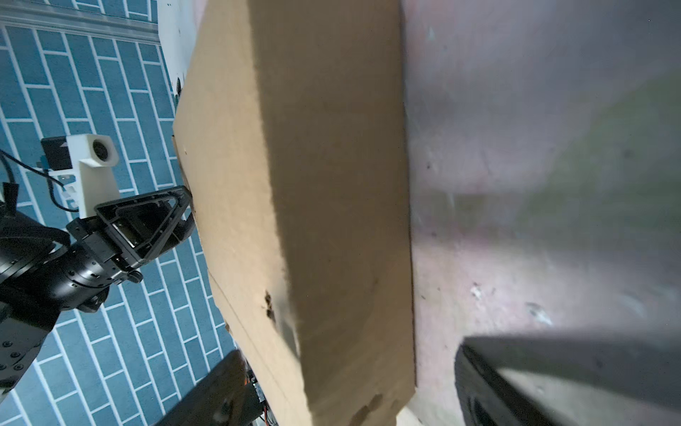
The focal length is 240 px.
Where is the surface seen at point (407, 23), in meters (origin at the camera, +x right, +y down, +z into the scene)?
(0.022, -0.062, 0.081)

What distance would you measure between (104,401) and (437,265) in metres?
0.891

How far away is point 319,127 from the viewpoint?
7.0cm

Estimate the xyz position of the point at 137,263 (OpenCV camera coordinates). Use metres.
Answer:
(-0.215, 0.042, 0.249)

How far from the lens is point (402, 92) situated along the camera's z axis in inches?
3.44

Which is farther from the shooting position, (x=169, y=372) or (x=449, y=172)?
(x=169, y=372)

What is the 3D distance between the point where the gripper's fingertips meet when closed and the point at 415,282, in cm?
4.1

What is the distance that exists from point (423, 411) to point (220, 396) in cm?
9.8

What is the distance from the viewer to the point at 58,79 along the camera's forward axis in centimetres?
52.6

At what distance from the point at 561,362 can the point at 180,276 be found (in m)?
0.797

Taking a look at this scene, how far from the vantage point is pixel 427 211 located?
9.2cm

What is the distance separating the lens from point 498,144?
0.225 ft

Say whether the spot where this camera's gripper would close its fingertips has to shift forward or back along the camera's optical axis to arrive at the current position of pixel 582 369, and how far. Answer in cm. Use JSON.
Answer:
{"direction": "back", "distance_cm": 3.1}

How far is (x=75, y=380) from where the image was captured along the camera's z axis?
0.557 meters

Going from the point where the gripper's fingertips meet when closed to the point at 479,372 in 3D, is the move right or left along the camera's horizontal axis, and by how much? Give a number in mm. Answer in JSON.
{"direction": "right", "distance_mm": 44}

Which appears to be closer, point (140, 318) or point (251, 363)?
point (251, 363)

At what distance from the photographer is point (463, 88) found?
0.073 meters

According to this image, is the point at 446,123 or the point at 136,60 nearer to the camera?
the point at 446,123

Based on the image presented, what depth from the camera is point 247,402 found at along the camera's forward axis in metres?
0.447

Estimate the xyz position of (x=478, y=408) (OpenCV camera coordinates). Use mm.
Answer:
(45, 59, 80)

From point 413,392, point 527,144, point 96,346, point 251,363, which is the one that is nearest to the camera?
point 527,144

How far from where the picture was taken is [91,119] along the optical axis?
556mm

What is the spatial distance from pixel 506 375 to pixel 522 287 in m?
0.033

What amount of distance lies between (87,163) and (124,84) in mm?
553

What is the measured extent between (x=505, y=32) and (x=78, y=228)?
33.6 centimetres

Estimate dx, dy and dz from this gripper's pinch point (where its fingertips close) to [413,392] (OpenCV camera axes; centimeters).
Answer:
(3.4, 2.8, 2.3)

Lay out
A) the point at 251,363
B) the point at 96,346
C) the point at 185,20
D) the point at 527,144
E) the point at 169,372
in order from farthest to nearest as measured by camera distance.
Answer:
the point at 169,372
the point at 96,346
the point at 185,20
the point at 251,363
the point at 527,144
